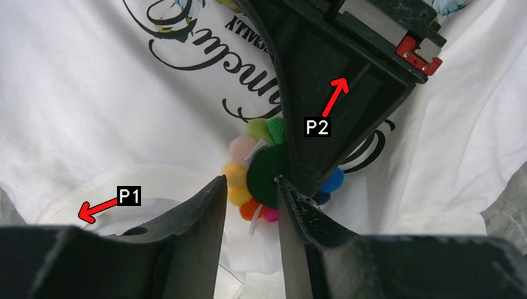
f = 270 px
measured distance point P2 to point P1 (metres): 0.208
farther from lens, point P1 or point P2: point P1
